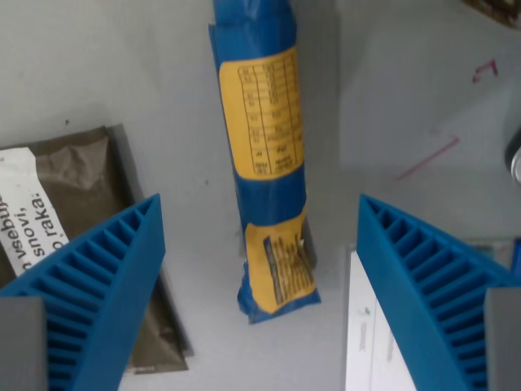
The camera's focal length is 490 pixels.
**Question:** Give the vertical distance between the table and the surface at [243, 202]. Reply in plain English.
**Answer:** Its height is 2.5 centimetres.

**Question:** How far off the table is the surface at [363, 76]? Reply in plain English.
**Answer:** It's 0.0 centimetres up.

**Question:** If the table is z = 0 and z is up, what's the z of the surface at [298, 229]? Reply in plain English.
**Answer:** Its height is 2.8 centimetres.

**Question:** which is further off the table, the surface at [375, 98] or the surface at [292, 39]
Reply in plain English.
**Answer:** It's the surface at [292, 39].

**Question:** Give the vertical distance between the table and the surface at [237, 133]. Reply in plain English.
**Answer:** It's 3.1 centimetres up.

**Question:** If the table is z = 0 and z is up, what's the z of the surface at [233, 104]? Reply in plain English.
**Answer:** It's 3.2 centimetres up.

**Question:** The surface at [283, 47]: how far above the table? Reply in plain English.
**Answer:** It's 3.4 centimetres up.

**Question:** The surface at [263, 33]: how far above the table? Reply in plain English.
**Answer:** It's 3.7 centimetres up.

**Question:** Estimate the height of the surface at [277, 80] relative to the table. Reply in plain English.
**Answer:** It's 3.5 centimetres up.

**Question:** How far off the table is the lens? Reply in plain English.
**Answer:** It's 22.5 centimetres up.

